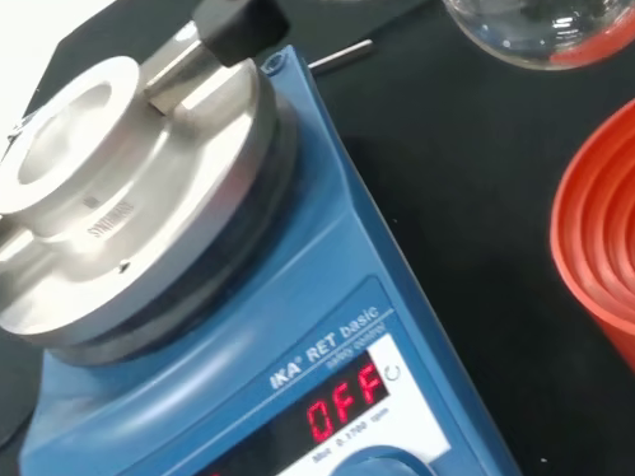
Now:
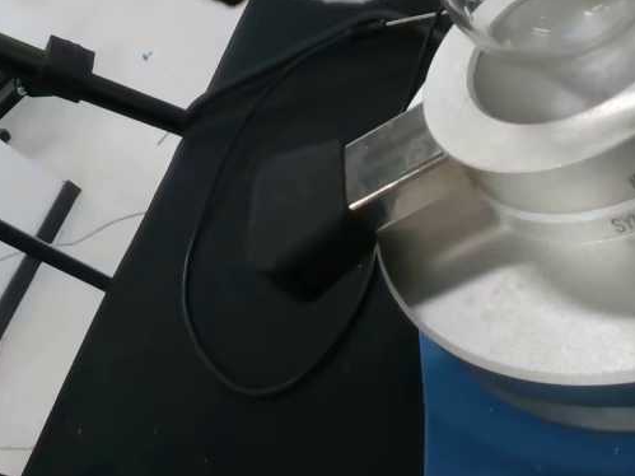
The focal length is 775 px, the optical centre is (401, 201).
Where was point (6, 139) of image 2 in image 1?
out of view
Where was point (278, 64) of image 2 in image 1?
hidden
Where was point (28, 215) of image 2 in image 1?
out of view
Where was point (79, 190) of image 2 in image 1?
out of view
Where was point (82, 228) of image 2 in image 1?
out of view
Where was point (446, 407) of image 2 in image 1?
[48, 386]
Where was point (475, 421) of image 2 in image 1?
[60, 387]
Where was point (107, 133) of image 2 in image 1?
out of view
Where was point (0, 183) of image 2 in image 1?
out of view
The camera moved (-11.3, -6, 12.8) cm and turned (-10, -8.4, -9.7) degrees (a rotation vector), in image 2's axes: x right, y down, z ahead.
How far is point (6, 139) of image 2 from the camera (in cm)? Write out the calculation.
In image 1: out of view, so can't triangulate
Depth by eye ≈ 302.0 cm
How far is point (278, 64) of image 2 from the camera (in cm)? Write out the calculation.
In image 1: hidden, so can't triangulate
Depth by eye ≈ 51.6 cm
